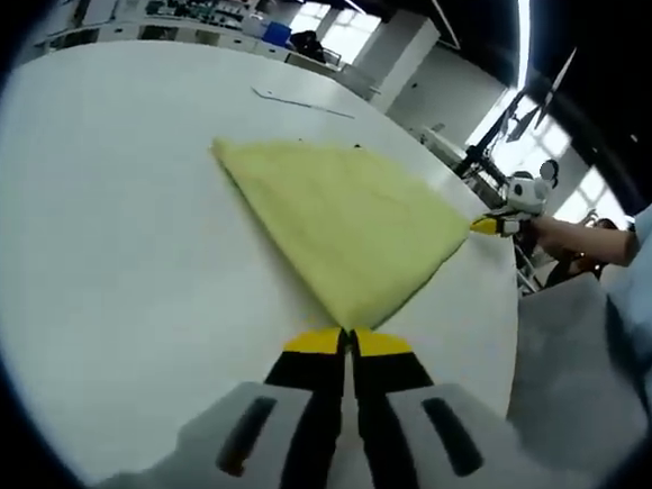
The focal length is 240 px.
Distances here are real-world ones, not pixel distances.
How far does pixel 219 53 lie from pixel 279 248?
78.3 cm

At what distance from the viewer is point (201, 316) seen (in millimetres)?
106

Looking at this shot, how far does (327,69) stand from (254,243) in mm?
3077

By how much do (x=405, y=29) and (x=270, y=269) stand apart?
16.136 feet

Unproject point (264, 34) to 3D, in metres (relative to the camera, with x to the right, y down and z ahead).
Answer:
(-0.731, -2.225, 1.731)

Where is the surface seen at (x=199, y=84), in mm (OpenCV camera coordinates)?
(-220, -259, 288)

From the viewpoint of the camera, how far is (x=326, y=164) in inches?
10.41

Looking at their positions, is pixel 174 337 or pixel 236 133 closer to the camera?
pixel 174 337

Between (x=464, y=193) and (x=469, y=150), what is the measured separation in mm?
498

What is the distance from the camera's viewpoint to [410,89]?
13.199ft

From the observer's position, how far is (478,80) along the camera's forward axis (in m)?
3.137

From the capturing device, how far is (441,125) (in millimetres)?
2814

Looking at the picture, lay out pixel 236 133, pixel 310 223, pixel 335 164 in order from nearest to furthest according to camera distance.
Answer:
pixel 310 223
pixel 236 133
pixel 335 164

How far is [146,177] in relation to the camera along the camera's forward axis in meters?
0.137

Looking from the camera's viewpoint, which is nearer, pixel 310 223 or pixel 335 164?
pixel 310 223

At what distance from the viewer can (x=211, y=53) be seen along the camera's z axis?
1.603ft

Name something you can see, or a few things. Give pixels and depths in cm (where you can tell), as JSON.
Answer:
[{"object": "yellow garment", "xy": [346, 217], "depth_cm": 20.9}, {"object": "broad white worktop", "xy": [109, 246]}]

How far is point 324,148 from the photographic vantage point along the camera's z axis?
29.7cm
